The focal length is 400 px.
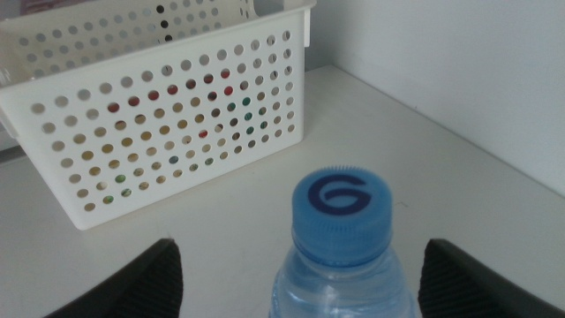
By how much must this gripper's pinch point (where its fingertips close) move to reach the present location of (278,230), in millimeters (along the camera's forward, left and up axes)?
(211, 6, -26)

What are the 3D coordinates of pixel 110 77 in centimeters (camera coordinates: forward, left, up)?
(28.5, 11.8, 6.0)

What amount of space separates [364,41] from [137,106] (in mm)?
308

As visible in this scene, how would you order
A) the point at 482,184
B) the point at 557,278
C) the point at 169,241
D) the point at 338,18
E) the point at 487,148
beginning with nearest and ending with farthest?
the point at 169,241 → the point at 557,278 → the point at 482,184 → the point at 487,148 → the point at 338,18

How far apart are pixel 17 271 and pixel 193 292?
149 millimetres

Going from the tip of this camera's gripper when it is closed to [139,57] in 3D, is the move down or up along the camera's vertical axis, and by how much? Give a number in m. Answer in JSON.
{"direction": "up", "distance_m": 0.107}

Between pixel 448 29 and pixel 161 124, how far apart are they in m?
0.278

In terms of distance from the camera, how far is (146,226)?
13.72 inches

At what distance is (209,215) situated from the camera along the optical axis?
13.94 inches

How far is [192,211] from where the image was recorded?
35.9 cm

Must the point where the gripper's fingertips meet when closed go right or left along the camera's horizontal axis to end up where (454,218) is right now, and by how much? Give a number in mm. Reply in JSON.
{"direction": "right", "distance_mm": 136}

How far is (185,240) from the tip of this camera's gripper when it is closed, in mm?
229

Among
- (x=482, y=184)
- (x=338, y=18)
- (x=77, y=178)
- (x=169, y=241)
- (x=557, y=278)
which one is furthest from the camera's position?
(x=338, y=18)

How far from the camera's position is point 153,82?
0.305 m

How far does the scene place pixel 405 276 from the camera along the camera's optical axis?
0.927 ft

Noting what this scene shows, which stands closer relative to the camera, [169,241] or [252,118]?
[169,241]

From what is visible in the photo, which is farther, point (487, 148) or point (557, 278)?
point (487, 148)

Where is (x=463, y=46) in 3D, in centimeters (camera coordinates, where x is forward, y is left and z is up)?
(36.9, -17.2, 10.6)

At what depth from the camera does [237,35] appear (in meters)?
0.325

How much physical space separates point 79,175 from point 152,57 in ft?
0.354

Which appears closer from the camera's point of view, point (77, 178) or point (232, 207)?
point (77, 178)

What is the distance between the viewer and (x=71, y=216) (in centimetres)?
33.1

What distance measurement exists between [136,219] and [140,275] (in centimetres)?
28.3

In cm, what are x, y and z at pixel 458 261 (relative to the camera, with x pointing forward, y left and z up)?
(9.8, -4.5, -2.5)

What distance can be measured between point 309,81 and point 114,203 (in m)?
0.324

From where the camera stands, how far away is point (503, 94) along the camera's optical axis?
0.352 m

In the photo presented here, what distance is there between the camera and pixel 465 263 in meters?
0.097
